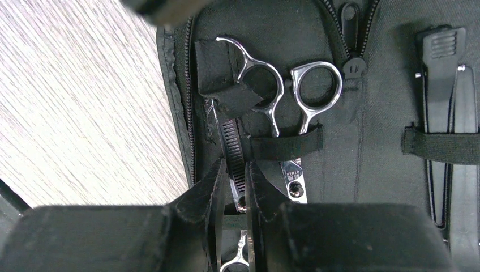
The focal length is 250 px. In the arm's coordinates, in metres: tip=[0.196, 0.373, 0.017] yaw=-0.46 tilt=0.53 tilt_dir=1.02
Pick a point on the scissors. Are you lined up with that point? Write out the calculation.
Scissors: pixel (292, 170)
Where the gripper would land: (236, 164)
Error right in the picture ≈ 0.034 m
Error up in the picture ≈ -0.002 m
Picture right, in the arm's axes = (cos(yaw), sin(yaw)) = (cos(-0.46), sin(-0.46)) = (0.896, -0.444)
Picture up, in the arm's axes = (-sin(yaw), cos(yaw)) = (0.444, 0.896)
Move = error right · picture right + error up · picture up = 0.034 · (0.896, -0.444) + (-0.002) · (0.444, 0.896) = (0.030, -0.017) m
New position = tip + move = (0.196, 0.373) + (0.030, -0.017) = (0.226, 0.356) m
Length of the move = √(0.030² + (-0.017)²) = 0.034 m
Lined up (within 0.02 m)? 0.034 ≥ 0.02, so no
